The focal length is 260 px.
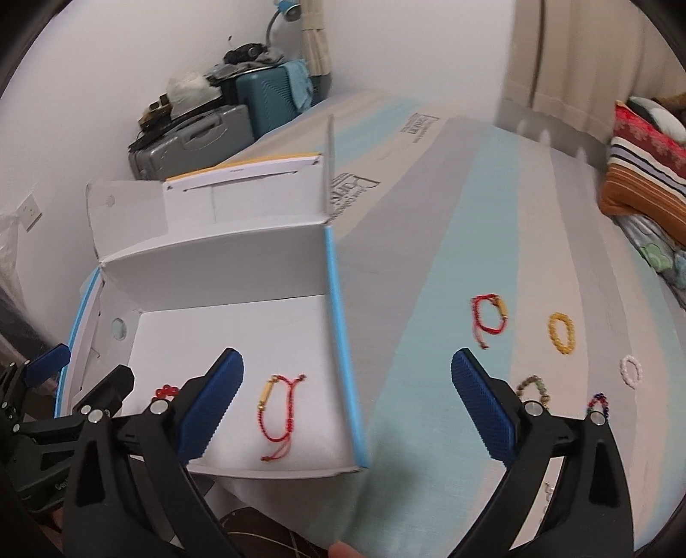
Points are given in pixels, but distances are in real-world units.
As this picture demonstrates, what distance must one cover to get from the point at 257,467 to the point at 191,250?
252mm

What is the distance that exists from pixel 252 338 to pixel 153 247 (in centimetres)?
17.2

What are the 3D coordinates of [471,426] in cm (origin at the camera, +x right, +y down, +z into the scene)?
(13.4, 16.3, 23.8)

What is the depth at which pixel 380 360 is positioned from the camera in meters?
0.297

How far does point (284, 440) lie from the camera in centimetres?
23.5

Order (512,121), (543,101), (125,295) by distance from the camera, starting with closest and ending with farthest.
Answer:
(125,295), (543,101), (512,121)

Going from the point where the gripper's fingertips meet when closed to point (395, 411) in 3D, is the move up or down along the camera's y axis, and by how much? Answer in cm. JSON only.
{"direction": "down", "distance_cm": 10.6}

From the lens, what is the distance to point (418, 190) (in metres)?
0.554

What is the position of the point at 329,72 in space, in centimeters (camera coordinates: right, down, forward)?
(-10.0, -98.3, 97.1)

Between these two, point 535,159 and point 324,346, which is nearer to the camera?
point 324,346

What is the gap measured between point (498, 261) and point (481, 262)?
38mm

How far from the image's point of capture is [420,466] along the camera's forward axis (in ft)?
0.710

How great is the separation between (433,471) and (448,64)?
128.1 cm

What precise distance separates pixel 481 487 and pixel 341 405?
0.187m

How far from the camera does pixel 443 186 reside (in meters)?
0.573

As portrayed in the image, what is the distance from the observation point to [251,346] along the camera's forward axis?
30.6 centimetres

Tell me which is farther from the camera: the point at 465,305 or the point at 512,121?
the point at 512,121

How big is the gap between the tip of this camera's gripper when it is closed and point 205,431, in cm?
8.0

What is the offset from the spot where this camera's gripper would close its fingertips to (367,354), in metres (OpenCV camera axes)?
(0.019, 0.051, 0.173)

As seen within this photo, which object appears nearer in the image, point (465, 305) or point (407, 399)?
point (407, 399)

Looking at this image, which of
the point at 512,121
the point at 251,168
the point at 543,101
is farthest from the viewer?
the point at 512,121

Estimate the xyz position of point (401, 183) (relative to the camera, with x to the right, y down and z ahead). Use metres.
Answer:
(0.118, -0.224, 0.577)

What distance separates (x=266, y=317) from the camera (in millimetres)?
334

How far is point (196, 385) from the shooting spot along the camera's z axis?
0.252 ft

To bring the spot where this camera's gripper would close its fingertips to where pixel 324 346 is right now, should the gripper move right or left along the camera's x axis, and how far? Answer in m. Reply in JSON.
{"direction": "left", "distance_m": 0.032}

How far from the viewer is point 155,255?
0.259 m

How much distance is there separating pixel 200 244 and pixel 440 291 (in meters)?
0.318
